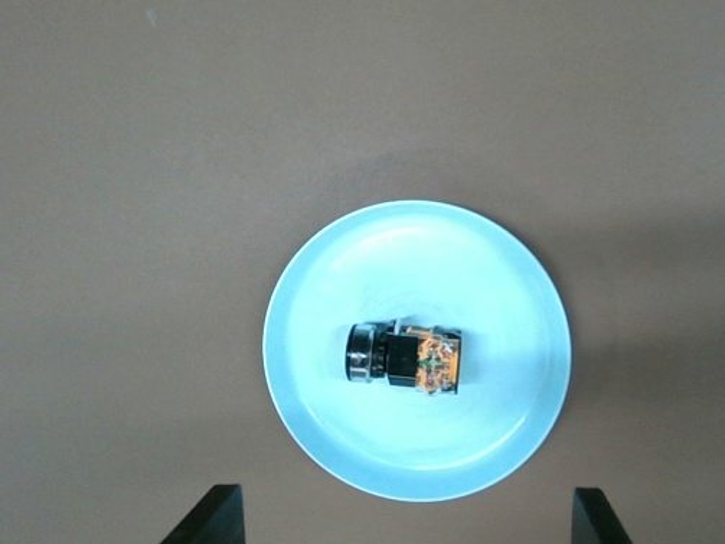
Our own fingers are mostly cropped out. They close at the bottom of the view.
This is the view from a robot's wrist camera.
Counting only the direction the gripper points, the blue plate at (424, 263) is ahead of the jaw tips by eighteen centimetres.
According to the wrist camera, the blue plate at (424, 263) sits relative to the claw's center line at seven centimetres up.
